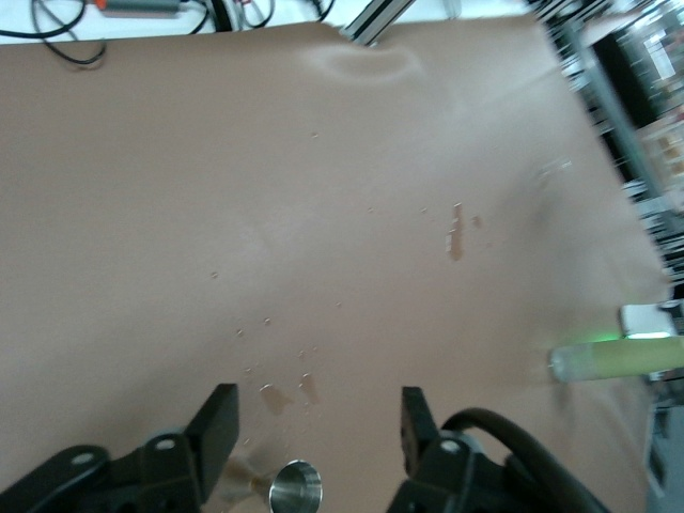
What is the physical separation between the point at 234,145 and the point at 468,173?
0.543 metres

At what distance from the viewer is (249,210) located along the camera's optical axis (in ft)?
1.685

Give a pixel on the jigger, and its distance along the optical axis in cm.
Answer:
[294,490], 33.4 cm

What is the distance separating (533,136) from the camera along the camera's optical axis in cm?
119.6

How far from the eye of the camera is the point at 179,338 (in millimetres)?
416

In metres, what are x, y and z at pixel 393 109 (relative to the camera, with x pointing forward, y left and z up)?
(0.781, -0.092, 0.287)

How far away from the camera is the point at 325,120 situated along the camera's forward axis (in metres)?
0.649

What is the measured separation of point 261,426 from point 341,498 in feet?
0.435

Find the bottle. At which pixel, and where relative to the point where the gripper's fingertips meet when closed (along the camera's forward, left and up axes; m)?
(620, 359), offset (0.603, -0.524, -0.122)

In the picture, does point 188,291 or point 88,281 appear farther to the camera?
point 188,291

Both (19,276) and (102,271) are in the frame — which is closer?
(19,276)

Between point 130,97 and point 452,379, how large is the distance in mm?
587

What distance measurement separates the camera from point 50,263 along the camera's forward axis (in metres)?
0.366

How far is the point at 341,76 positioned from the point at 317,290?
0.389 meters

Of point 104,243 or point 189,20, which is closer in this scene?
point 104,243

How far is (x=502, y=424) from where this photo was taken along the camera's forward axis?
0.223 metres

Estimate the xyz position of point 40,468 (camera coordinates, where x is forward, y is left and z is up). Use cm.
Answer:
(10.1, 7.5, -5.1)

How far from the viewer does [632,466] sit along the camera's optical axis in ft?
3.120

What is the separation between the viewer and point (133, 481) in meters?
0.105
